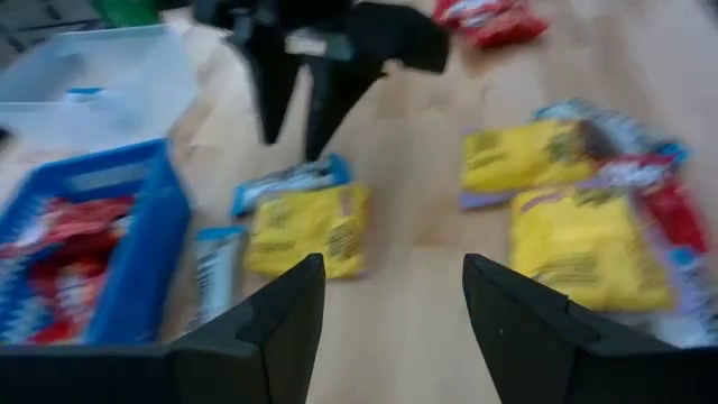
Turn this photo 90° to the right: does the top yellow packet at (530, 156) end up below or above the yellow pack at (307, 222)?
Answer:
below
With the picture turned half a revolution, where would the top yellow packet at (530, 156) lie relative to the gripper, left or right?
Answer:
left
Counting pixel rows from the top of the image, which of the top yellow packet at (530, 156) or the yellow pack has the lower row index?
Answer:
the top yellow packet
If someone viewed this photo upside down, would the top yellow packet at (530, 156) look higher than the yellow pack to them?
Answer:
no
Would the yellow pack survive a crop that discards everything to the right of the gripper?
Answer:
yes
